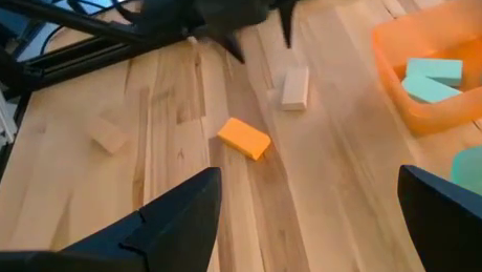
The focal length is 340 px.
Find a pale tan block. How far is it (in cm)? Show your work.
Location: (296, 87)
Endpoints: (282, 88), (308, 88)
Size in the image = 308 − 282 = 26 px
Actual size ≈ 3.4 cm
Depth = focal length × actual size / size in the image = 340 × 3.4 / 26 = 44.5 cm
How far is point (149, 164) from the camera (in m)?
0.44
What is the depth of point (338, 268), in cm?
31.6
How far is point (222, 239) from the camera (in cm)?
35.7
